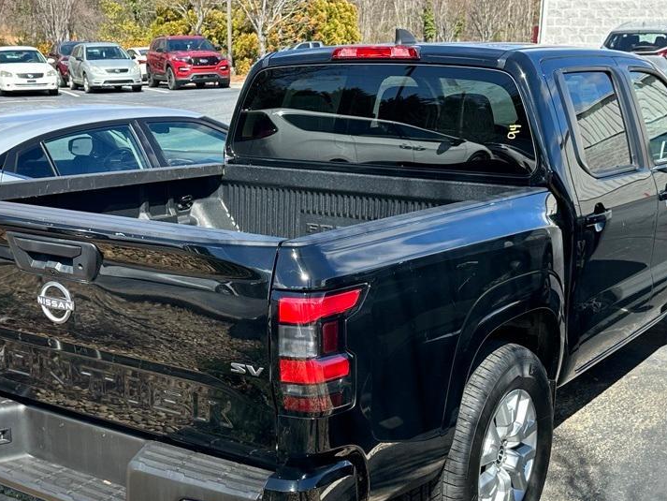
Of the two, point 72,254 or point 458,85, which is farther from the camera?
point 458,85

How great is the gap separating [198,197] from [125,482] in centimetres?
220

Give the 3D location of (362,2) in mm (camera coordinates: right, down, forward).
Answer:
(1601, -13667, 55312)

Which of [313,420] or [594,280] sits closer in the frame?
[313,420]

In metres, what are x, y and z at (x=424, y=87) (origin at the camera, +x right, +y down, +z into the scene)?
(0.42, -0.76, 4.64)

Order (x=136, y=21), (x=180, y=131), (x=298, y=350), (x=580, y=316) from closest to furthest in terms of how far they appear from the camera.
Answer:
(x=298, y=350)
(x=580, y=316)
(x=180, y=131)
(x=136, y=21)

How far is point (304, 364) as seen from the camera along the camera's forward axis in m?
2.89

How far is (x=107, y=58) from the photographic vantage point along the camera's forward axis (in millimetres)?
33383

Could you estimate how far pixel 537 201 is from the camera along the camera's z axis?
4078mm

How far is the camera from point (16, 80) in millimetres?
31728

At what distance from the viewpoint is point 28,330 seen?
343 cm

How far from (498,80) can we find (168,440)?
220 centimetres

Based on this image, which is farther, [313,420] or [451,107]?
[451,107]

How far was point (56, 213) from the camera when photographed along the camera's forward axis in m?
3.35

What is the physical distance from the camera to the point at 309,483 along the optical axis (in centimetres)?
292

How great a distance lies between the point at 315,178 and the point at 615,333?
1.66 meters

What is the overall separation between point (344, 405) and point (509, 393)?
1.04 metres

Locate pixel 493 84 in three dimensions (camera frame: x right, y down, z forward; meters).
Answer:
(0.71, -0.73, 4.42)

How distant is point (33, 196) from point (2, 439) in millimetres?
1201

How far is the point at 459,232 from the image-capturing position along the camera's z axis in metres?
3.51

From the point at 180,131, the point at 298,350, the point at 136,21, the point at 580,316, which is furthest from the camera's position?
the point at 136,21

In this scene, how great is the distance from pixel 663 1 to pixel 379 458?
3106cm

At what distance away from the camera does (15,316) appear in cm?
345
